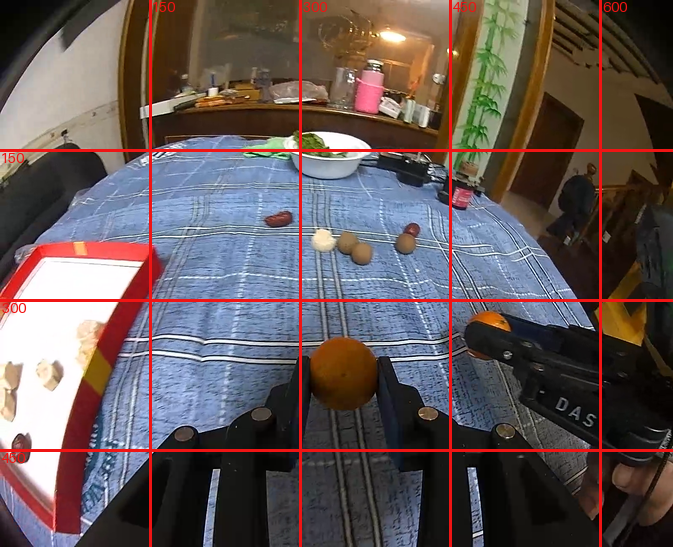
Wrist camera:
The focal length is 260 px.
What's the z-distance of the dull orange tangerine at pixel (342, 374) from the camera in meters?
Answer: 0.104 meters
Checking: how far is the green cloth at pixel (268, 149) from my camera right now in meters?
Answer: 0.459 meters
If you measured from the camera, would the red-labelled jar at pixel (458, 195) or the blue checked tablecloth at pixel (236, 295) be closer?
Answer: The blue checked tablecloth
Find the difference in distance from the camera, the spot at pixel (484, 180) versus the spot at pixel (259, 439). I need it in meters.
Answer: 0.734 meters
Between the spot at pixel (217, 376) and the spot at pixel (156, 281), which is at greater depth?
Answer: The spot at pixel (156, 281)
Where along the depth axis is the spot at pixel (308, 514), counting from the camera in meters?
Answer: 0.105 meters
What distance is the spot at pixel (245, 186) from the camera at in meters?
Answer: 0.352 meters
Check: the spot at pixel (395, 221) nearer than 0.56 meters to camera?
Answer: Yes
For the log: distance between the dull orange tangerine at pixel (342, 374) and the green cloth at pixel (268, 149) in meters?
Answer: 0.512 meters
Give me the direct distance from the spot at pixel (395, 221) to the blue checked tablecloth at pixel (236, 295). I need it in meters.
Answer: 0.228 meters
